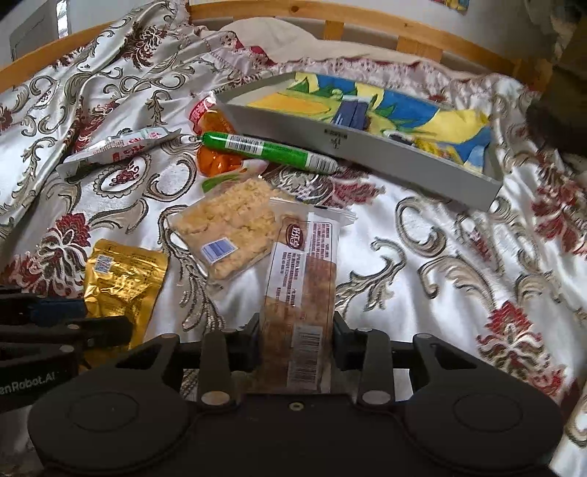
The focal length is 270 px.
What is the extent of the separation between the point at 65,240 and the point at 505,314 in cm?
37.2

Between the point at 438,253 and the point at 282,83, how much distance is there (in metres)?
0.401

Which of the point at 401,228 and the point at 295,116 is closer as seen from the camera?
the point at 401,228

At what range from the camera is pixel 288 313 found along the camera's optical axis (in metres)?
0.122

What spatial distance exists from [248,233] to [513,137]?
44.1 centimetres

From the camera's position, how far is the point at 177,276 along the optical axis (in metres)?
0.180

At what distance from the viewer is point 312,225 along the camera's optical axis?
15.5cm

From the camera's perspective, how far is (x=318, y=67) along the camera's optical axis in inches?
19.36

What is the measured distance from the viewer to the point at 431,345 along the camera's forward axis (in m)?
0.080

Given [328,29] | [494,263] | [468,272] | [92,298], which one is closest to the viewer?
[92,298]

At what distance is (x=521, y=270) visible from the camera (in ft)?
0.650

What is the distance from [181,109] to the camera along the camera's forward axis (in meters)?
0.366

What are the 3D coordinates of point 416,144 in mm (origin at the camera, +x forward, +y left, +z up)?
(296, -146, 134)

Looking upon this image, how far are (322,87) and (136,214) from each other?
0.388 meters

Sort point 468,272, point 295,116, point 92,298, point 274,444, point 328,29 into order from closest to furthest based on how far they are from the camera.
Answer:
1. point 274,444
2. point 92,298
3. point 468,272
4. point 295,116
5. point 328,29

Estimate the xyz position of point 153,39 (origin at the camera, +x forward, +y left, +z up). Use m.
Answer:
(0.417, 0.330, 0.492)

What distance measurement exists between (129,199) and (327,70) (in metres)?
0.484

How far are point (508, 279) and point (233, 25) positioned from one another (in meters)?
0.779

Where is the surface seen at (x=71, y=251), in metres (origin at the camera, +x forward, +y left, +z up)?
(0.181, 0.198, 0.002)

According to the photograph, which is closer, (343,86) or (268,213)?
(268,213)

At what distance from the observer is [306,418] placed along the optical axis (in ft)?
0.166

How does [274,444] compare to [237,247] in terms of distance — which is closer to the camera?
[274,444]

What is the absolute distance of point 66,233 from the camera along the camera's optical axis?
18.2 centimetres
